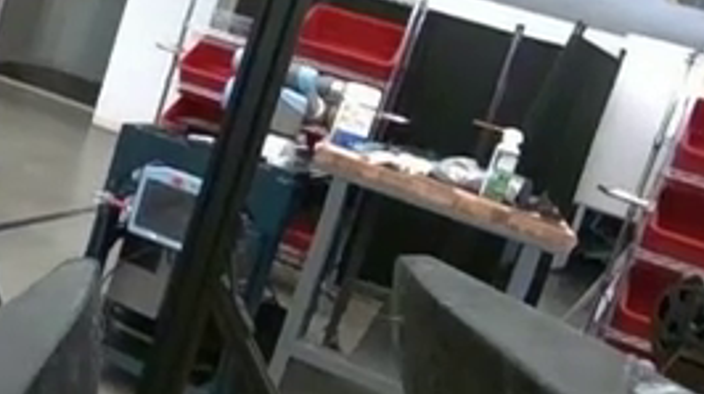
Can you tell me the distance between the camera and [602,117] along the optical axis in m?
4.00

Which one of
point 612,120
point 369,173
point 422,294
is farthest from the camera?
point 612,120

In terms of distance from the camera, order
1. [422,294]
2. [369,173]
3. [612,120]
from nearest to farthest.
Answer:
[422,294]
[369,173]
[612,120]

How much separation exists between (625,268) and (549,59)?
0.91 meters

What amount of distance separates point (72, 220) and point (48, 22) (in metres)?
1.79

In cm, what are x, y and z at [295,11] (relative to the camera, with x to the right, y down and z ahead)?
(-5.1, -16.2, 74.7)

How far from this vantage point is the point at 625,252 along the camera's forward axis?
3667 mm

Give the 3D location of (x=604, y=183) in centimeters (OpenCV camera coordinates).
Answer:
(104.4, -6.7, 399.5)

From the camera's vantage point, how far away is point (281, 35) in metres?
0.75

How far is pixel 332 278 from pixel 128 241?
2.630ft

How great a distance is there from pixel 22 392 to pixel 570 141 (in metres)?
3.90

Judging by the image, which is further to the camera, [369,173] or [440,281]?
[369,173]

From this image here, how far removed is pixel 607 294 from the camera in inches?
146.09

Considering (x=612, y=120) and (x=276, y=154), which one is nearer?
(x=276, y=154)

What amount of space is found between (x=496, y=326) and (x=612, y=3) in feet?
18.53

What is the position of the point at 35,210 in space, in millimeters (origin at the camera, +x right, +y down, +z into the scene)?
(-1653, 78, 4281)

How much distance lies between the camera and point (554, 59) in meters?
3.85

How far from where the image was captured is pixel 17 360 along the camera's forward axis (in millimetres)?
70

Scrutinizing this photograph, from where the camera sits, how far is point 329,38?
473.5 cm

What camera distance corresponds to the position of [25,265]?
11.566ft

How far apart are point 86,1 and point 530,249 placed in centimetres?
395.9

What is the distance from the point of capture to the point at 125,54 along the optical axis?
5.54 metres

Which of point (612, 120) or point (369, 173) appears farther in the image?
point (612, 120)
